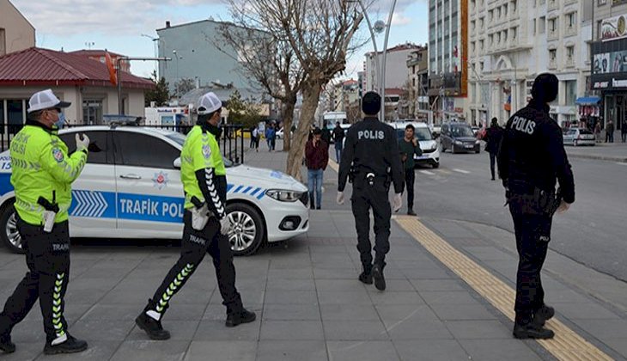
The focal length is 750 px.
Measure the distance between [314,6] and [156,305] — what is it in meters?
17.5

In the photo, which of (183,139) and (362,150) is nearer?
(362,150)

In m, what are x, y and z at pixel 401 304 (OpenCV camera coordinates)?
(0.79, 1.11, 6.70)

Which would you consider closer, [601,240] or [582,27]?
[601,240]

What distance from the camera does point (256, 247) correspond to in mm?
9000

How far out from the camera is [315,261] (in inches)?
346

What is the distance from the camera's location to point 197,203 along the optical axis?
5598 mm

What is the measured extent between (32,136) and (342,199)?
361 centimetres

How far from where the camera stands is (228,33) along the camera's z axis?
31.3 m

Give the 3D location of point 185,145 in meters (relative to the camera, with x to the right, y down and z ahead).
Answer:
(-0.98, -0.27, 5.71)

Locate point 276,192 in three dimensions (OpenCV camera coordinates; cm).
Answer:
(-46, 14, 912)

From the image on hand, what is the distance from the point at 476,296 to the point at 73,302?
3701 mm

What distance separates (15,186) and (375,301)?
329 centimetres

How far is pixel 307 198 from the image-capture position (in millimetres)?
9531

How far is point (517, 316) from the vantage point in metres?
5.66

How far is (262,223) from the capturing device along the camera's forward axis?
9062 millimetres

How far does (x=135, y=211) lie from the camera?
8938 millimetres

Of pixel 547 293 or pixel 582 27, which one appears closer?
pixel 547 293

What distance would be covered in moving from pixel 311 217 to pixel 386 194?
5.98m

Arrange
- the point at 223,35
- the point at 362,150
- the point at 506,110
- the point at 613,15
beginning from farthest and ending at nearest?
the point at 506,110 → the point at 613,15 → the point at 223,35 → the point at 362,150

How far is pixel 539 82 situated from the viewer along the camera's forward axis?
5578 mm

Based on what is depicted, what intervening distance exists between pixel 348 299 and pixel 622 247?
5632 mm

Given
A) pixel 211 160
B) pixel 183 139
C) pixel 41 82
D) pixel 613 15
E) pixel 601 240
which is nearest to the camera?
pixel 211 160
